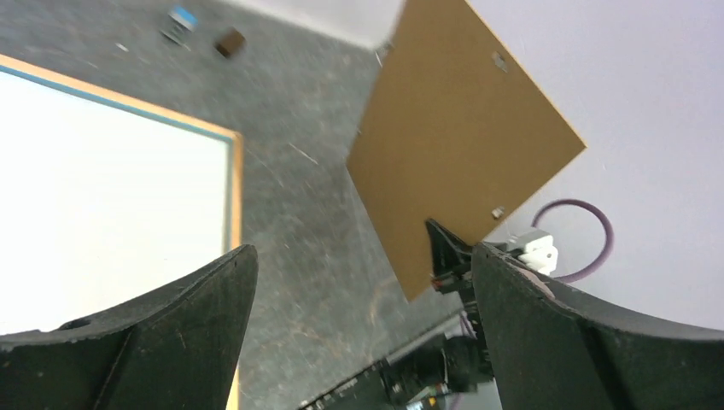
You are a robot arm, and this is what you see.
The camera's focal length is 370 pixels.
The depth at the brown board at x=466, y=140 is 41.9 cm.
In the left-right direction, the brown board at x=466, y=140 is displaced from the claw by 11.6 cm to the right.
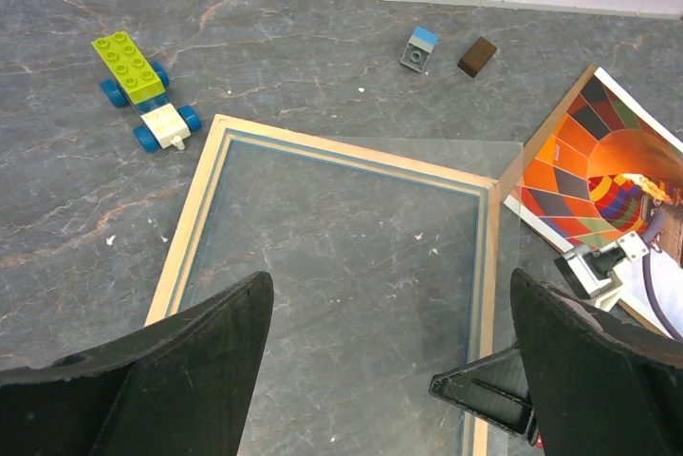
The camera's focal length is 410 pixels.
The depth at the green block at x=127, y=64 is 38.6 cm.
In the left-right direction, the green block at x=127, y=64 is displaced from the claw by 25.0 cm to the left.
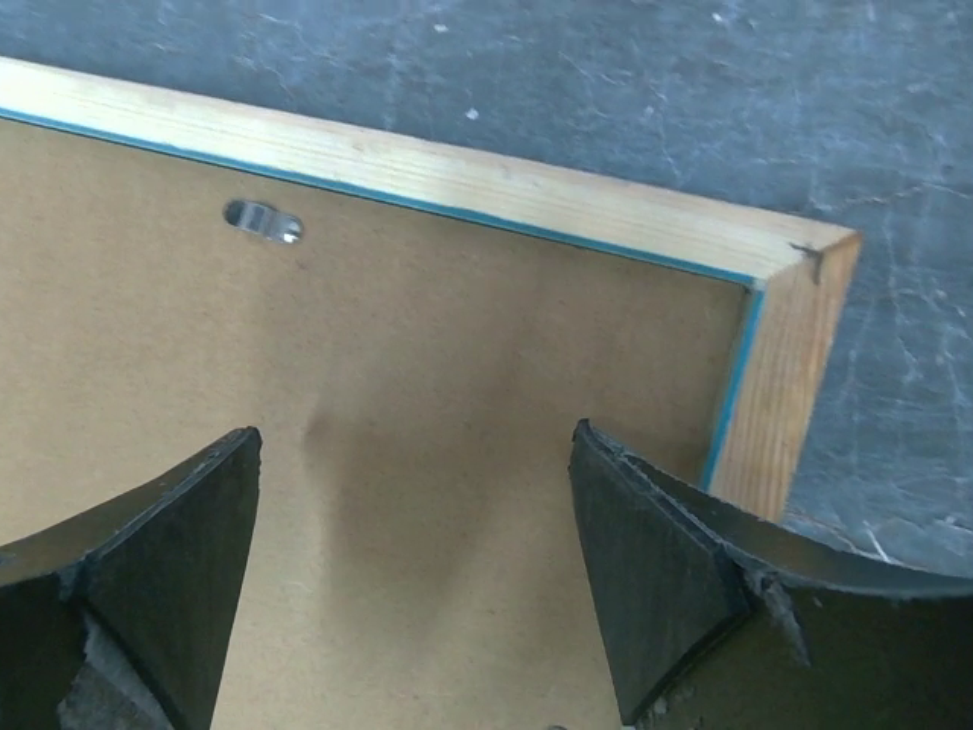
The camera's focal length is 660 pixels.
The depth at the small metal clip is 18.2 cm.
In the left-right direction, the small metal clip is displaced from the claw by 4.5 cm to the left.
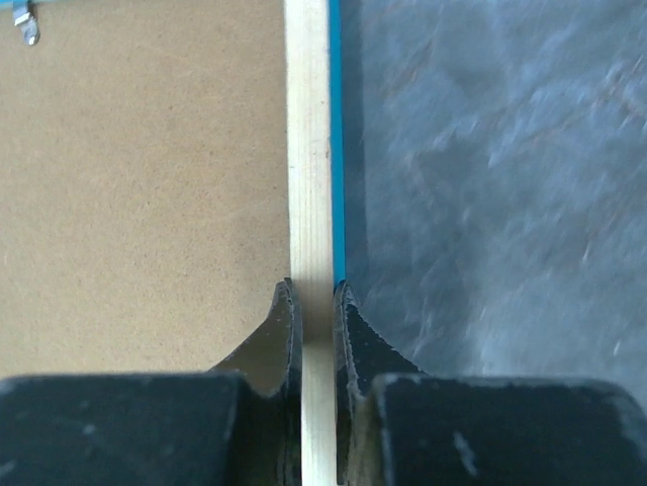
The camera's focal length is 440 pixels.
The depth at the small metal clip is 18.1 cm.
In the left-right direction, the small metal clip is displaced from the claw by 12.5 cm to the left.
